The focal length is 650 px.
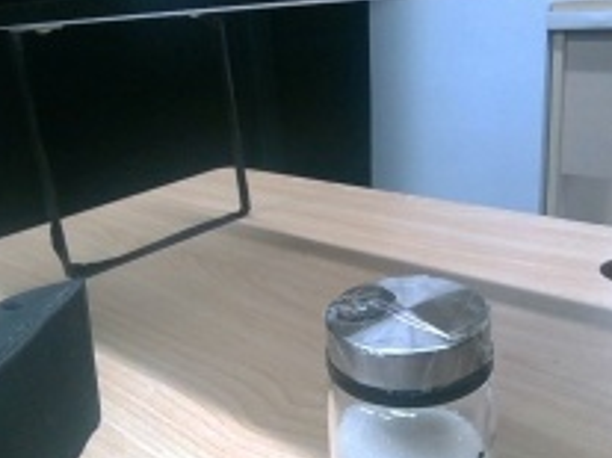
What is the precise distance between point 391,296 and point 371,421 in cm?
5.6

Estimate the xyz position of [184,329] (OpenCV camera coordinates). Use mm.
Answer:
(-99, 82, 525)

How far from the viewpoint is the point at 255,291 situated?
1.935 ft

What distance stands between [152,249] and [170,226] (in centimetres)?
9.4

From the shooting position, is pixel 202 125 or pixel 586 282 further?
pixel 202 125

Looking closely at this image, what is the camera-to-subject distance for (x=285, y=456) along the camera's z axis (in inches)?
13.95

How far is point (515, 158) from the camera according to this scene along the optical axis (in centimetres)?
196.2

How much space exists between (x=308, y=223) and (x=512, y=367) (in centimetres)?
38.8

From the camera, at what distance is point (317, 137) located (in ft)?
6.247

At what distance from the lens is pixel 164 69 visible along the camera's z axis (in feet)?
4.358

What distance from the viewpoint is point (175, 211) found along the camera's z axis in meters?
0.867

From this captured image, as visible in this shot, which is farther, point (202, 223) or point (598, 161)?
point (598, 161)

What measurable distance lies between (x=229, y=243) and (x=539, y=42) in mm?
1431

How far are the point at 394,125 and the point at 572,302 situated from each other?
5.900 ft

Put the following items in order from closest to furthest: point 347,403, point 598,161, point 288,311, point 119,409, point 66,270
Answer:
point 347,403 < point 119,409 < point 288,311 < point 66,270 < point 598,161

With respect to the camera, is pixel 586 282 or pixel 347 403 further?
pixel 586 282

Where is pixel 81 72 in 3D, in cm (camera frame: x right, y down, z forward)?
(-40.9, -28.5, 120.1)

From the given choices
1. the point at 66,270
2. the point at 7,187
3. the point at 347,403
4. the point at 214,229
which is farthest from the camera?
the point at 7,187

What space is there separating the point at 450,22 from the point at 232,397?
1.813m

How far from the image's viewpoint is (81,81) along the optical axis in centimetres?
120.3

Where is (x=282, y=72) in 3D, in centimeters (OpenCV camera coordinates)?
(-6.2, -42.0, 175.9)

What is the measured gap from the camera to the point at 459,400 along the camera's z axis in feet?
0.795

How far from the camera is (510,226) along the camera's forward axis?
0.704 metres
